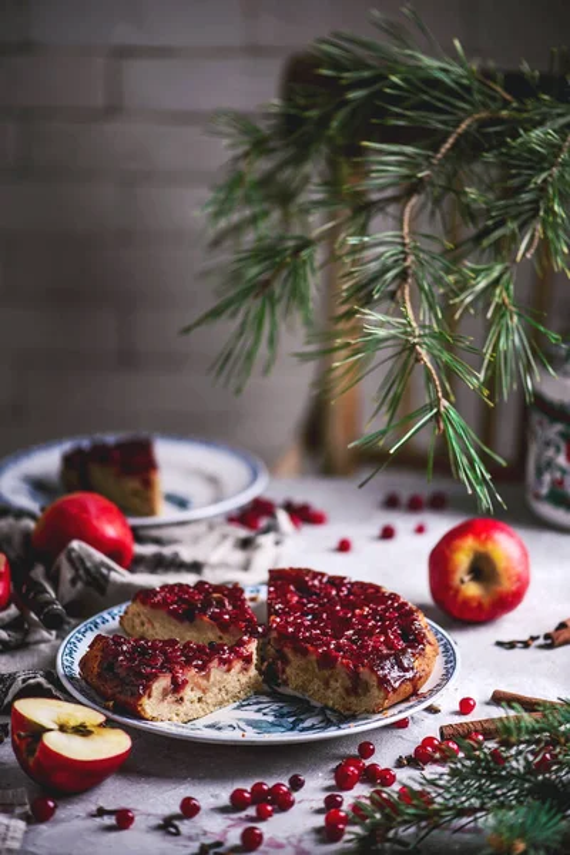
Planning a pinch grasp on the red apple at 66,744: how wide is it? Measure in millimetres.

69 millimetres

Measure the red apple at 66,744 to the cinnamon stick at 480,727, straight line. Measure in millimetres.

265 millimetres

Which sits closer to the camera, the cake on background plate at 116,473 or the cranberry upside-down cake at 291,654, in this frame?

the cranberry upside-down cake

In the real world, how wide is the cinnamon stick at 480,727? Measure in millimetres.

13 millimetres

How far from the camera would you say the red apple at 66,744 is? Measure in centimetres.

96.9 centimetres

